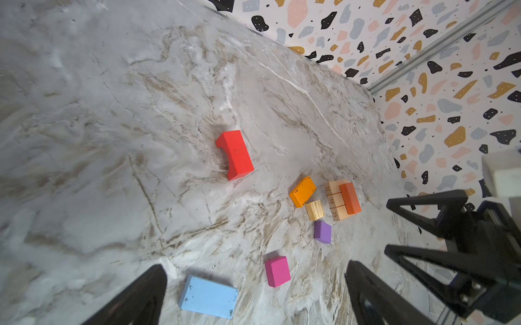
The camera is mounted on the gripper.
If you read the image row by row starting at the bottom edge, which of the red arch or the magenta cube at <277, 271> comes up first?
the magenta cube
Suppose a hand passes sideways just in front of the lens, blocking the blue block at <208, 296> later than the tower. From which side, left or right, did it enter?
right
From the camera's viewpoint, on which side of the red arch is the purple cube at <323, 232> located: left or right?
right
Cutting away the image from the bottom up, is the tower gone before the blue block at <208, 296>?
no
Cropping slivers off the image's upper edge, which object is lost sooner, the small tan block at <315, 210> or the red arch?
the red arch
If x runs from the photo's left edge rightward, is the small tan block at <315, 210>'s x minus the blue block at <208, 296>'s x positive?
yes
